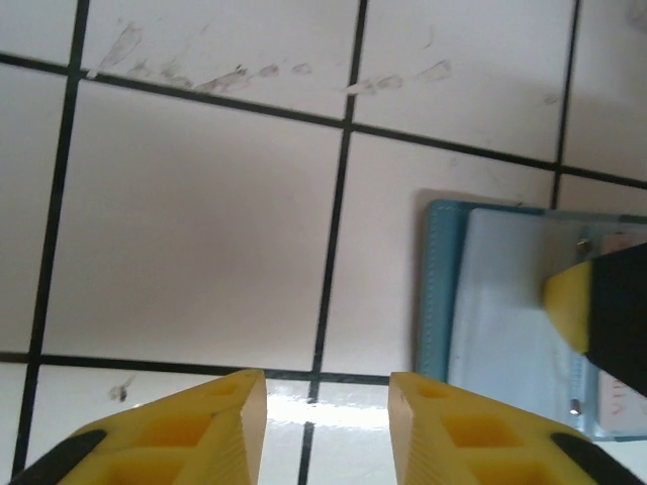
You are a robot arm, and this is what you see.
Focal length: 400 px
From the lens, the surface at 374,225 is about 0.162 metres away.
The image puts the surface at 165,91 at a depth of 0.145 metres.
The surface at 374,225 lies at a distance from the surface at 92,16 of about 0.127 metres.
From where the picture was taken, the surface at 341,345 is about 0.159 metres away.
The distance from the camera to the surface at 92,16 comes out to 0.139 metres.
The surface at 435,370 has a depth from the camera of 0.165 metres.
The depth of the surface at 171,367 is 0.146 metres.
